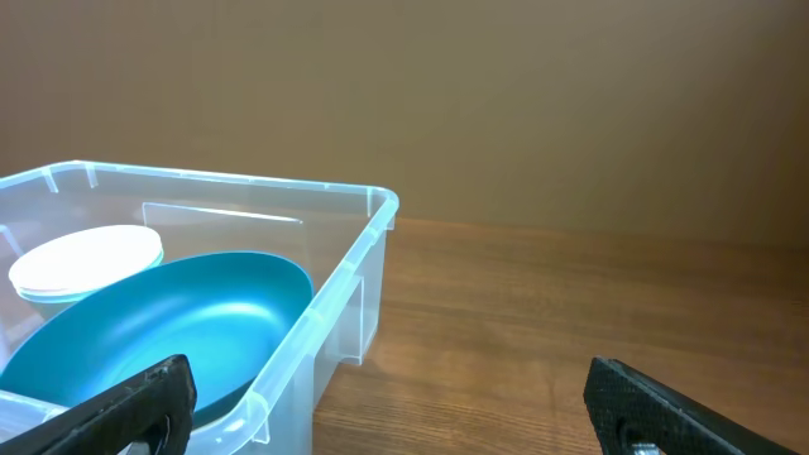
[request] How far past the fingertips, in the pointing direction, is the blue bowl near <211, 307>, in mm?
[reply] About 237mm, forward only.
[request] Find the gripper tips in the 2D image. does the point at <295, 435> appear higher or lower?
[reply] In the 2D image, the point at <295, 435> appears lower than the gripper tips.
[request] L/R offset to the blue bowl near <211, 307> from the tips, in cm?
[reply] 17.5cm to the left, roughly.
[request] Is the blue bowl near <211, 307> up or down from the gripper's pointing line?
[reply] Go down.
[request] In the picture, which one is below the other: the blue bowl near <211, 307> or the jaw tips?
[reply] In the picture, the jaw tips are below the blue bowl near <211, 307>.
